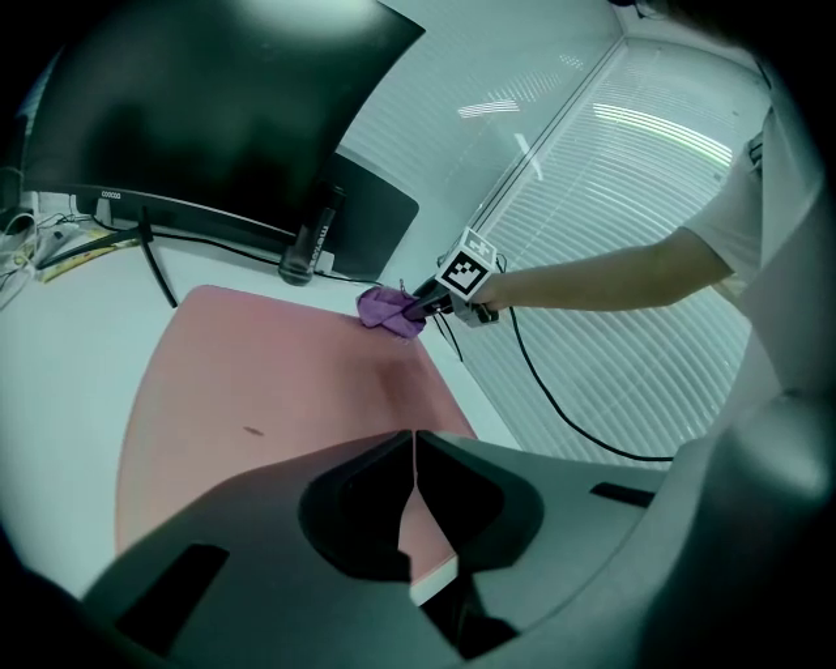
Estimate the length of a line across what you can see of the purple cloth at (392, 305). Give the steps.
Real span: about 8.3 cm
Edges: (386, 328), (398, 289)
Span in pixels = sqrt((398 - 386)^2 + (328 - 289)^2) = 41 px
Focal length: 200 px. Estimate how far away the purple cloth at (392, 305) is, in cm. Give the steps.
Distance from the camera = focal length * real span / span in pixels = 200 * 8.3 / 41 = 40.5 cm
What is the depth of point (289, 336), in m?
0.255
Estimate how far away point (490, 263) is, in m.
0.271
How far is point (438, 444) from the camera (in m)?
0.086
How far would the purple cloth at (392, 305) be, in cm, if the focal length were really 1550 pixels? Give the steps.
Distance from the camera = focal length * real span / span in pixels = 1550 * 8.3 / 41 = 313.8 cm
